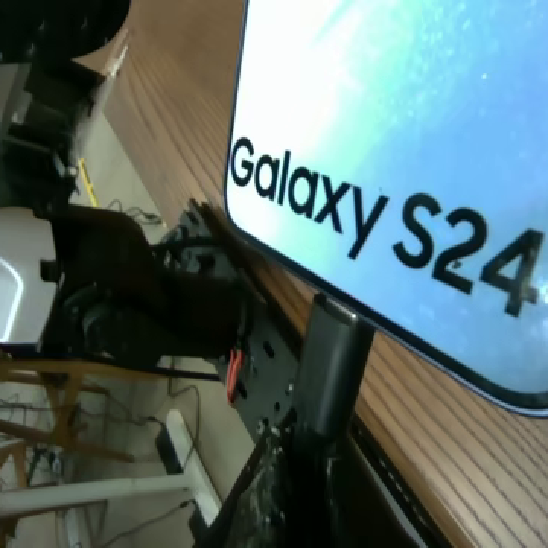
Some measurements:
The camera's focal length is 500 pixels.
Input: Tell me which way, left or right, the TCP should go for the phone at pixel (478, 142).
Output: right
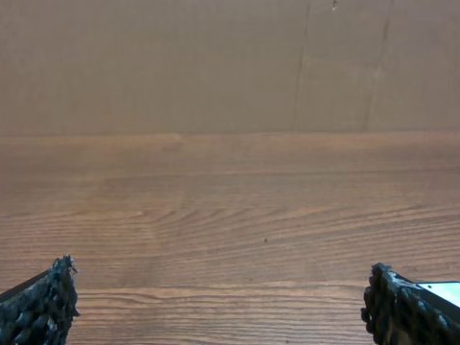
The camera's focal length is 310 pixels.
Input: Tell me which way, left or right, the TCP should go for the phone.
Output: right
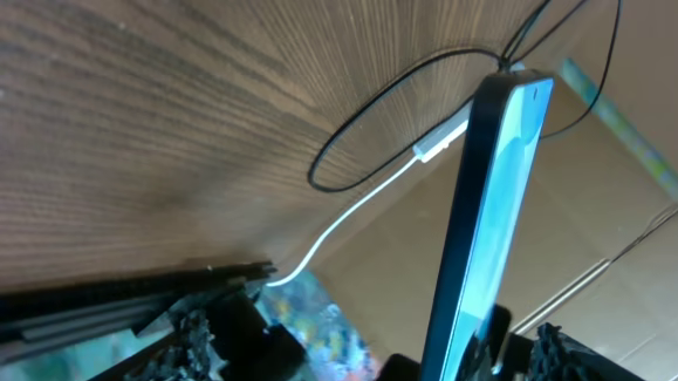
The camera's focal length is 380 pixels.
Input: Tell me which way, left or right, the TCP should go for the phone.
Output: right
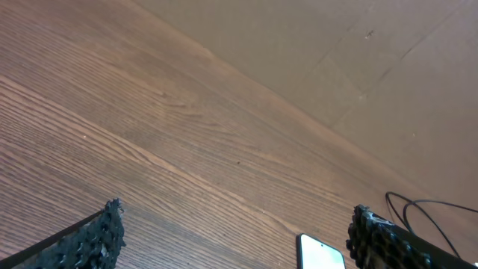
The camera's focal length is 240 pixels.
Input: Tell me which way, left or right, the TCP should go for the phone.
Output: right
